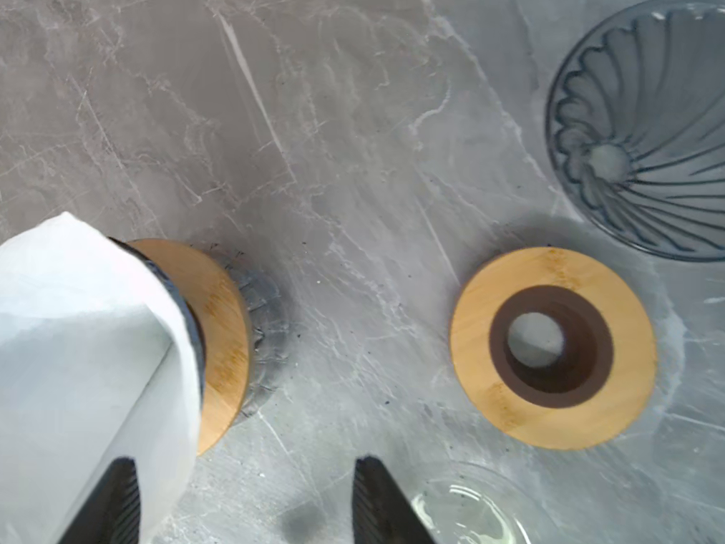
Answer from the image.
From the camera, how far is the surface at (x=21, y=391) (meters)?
0.170 m from the camera.

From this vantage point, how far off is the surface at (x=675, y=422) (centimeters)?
It's roughly 32.2 cm from the lens.

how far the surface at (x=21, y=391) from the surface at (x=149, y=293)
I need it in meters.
Close to 0.078 m.

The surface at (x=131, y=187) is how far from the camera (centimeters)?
It's about 32.6 cm away.

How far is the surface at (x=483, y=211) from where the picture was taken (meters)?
About 0.323 m from the camera.

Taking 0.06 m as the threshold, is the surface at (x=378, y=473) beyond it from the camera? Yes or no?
Yes.

